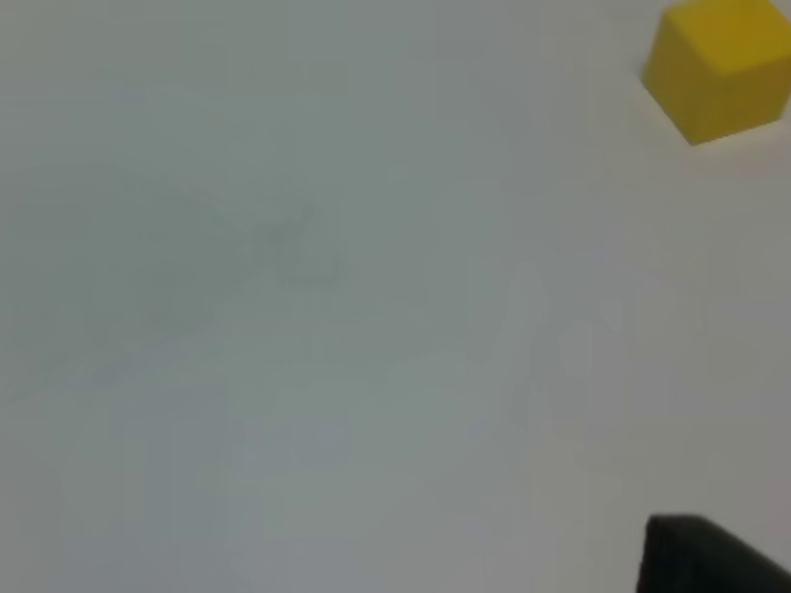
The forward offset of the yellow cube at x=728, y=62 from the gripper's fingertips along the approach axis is 308 mm.
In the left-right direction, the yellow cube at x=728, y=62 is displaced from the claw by 176 mm to the right.
